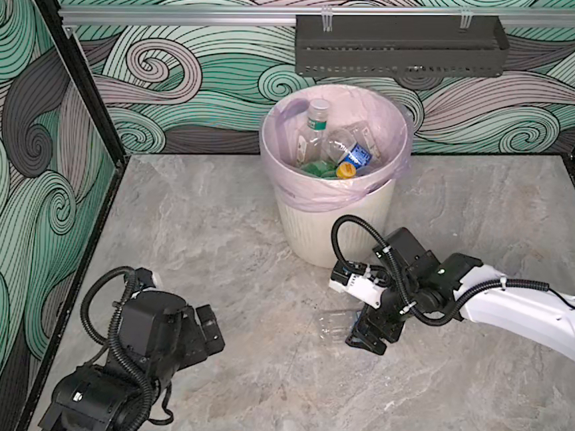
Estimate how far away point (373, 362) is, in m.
0.89
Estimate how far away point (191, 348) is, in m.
0.65
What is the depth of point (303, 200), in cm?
83.3
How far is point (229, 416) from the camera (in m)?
0.83
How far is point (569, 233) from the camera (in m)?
1.09
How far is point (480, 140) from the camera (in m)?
1.25
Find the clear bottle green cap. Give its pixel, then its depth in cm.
(315, 148), 97.1 cm
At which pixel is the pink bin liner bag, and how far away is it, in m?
(287, 116), 0.941 m
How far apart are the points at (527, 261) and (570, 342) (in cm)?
56.8
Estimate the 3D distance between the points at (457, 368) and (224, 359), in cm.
43.0
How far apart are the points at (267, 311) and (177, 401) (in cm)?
22.5
